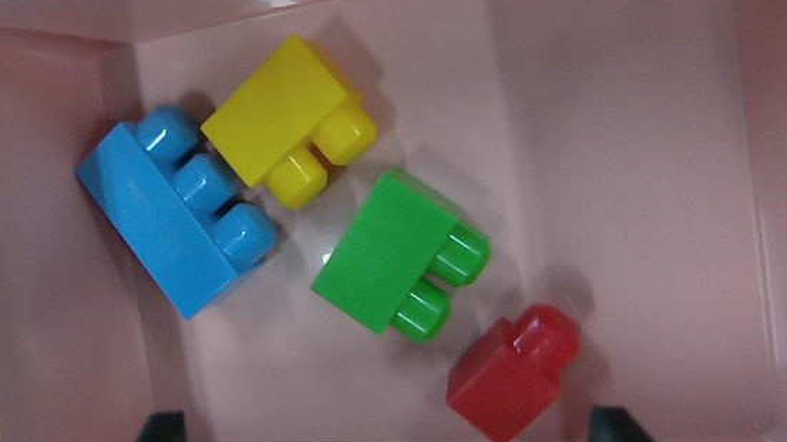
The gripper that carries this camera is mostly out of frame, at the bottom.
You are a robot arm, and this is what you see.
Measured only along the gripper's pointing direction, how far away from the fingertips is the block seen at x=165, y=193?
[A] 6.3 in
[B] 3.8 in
A
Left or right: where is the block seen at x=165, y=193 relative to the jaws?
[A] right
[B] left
B
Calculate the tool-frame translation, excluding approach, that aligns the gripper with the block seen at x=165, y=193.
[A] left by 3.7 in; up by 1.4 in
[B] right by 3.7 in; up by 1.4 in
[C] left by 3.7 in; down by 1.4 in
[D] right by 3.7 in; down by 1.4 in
A
